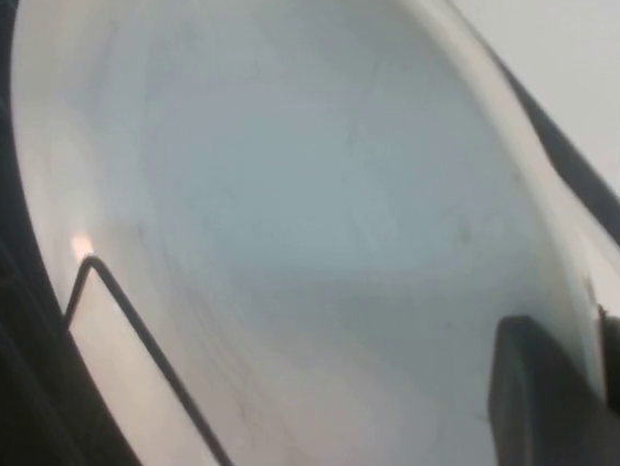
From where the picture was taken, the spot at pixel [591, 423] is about 8.0 centimeters away.
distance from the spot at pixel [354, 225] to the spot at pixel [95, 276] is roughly 9.3 centimeters
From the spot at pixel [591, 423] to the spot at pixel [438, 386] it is 8.0 centimeters.
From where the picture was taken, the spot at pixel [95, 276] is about 21.0 centimeters away.
